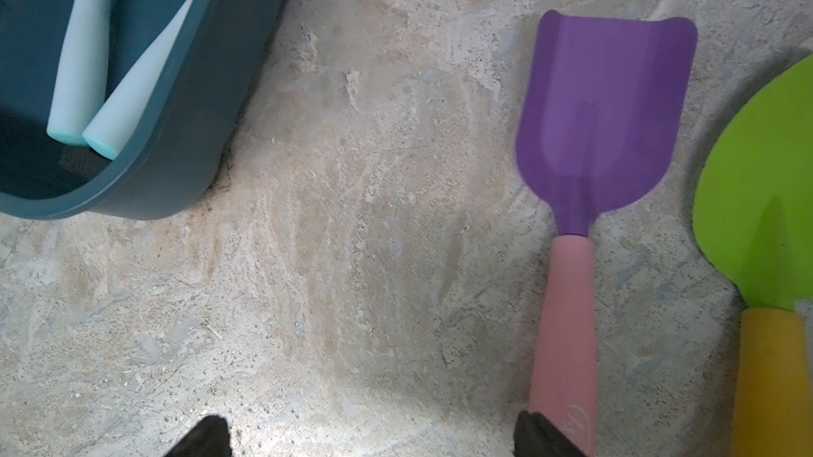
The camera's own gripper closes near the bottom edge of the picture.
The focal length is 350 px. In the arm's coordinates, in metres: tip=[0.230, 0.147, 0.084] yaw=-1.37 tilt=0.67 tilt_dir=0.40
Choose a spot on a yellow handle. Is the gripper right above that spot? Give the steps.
Yellow handle: pixel (776, 431)
Spot straight below the gripper: (389, 378)
Offset right in the image ≈ 0.142 m
Offset up in the image ≈ -0.009 m
Image right, in the arm's axes = (cos(yaw), sin(yaw)) = (cos(-1.37), sin(-1.37)) = (0.199, -0.980)
Image up, in the arm's axes = (-sin(yaw), cos(yaw)) = (0.980, 0.199)
Move = offset right × image right + offset up × image up = 0.142 × (0.199, -0.980) + (-0.009) × (0.980, 0.199) = (0.019, -0.141) m
Target = tip + move = (0.230, 0.147) + (0.019, -0.141) = (0.249, 0.006) m
Length of the move = √(0.019² + (-0.141)²) = 0.142 m
Lined up (within 0.02 m)? 0.142 ≥ 0.02, so no
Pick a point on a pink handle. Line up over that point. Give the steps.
Pink handle: pixel (565, 370)
Spot straight below the gripper: (389, 378)
Offset right in the image ≈ 0.071 m
Offset up in the image ≈ 0.009 m
Image right, in the arm's axes = (cos(yaw), sin(yaw)) = (cos(-1.37), sin(-1.37)) = (0.199, -0.980)
Image up, in the arm's axes = (-sin(yaw), cos(yaw)) = (0.980, 0.199)
Move = offset right × image right + offset up × image up = 0.071 × (0.199, -0.980) + 0.009 × (0.980, 0.199) = (0.023, -0.068) m
Target = tip + move = (0.230, 0.147) + (0.023, -0.068) = (0.253, 0.079) m
Length of the move = √(0.023² + (-0.068)²) = 0.072 m
Already lined up (within 0.02 m)? 0.072 ≥ 0.02, so no
